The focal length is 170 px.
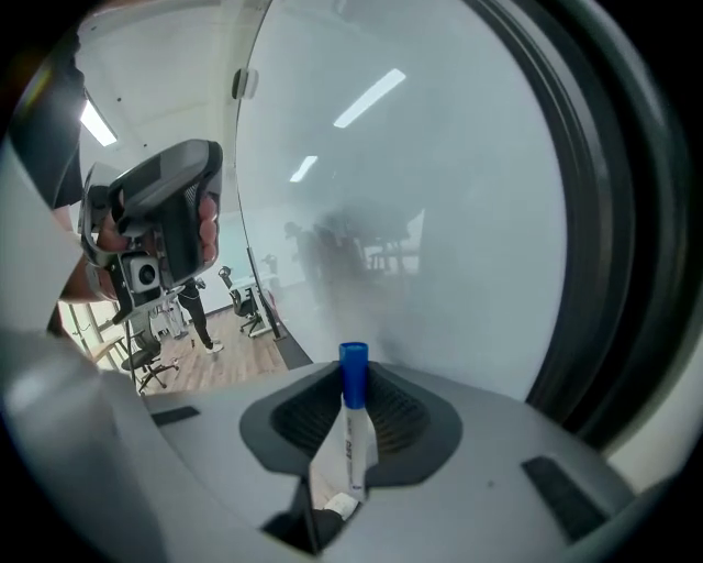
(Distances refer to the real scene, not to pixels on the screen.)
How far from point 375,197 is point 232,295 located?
3.24 m

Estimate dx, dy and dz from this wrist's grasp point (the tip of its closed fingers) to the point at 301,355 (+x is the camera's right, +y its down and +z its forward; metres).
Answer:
(-0.128, 0.137, 0.287)

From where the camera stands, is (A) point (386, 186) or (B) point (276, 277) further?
(B) point (276, 277)

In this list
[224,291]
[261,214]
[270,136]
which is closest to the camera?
[270,136]

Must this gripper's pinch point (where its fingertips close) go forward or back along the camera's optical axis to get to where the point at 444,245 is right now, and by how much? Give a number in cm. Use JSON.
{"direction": "back", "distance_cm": 4.0}

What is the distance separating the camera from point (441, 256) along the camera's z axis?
6.9cm

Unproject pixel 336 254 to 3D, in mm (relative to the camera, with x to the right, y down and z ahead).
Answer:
(-15, -23, 139)

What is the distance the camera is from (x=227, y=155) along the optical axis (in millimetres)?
2536

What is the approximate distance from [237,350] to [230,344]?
10.89 inches

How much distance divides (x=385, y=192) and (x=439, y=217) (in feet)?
0.11

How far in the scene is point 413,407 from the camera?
0.197 feet

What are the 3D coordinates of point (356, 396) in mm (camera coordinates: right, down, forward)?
(2, 78, 99)

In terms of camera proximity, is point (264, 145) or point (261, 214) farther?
point (261, 214)

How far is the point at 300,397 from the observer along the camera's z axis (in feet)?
0.22

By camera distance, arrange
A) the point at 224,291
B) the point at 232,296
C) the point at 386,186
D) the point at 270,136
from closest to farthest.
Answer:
the point at 386,186
the point at 270,136
the point at 232,296
the point at 224,291

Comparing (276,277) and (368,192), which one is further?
(276,277)

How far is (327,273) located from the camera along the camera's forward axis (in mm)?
163

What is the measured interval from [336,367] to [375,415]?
4.2 cm

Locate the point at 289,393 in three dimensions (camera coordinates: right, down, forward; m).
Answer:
(-0.030, 0.051, 0.065)

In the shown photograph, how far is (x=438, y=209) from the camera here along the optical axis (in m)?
0.06

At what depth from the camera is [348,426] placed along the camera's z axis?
0.323 feet

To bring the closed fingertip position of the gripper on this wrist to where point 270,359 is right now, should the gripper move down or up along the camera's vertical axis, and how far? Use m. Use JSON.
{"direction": "down", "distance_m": 0.954}

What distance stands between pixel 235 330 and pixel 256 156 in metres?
3.21

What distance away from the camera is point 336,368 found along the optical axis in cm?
10.0

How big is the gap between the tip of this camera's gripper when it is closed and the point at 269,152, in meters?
0.32

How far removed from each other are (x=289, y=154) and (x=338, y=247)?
140 millimetres

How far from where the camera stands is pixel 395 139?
64 millimetres
